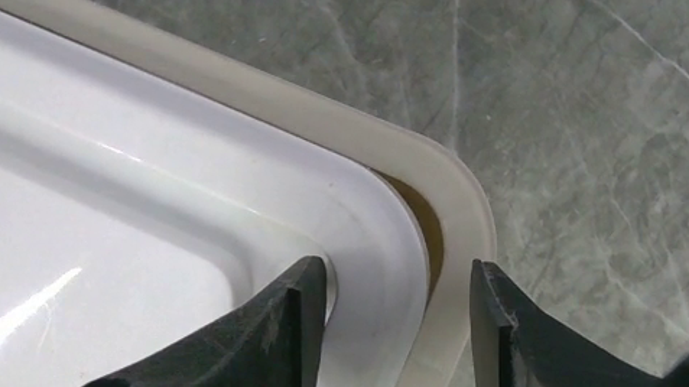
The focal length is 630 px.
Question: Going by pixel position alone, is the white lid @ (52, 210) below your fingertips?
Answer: no

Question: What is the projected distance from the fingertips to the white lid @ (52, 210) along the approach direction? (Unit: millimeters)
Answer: 10 mm

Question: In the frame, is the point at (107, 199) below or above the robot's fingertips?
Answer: above

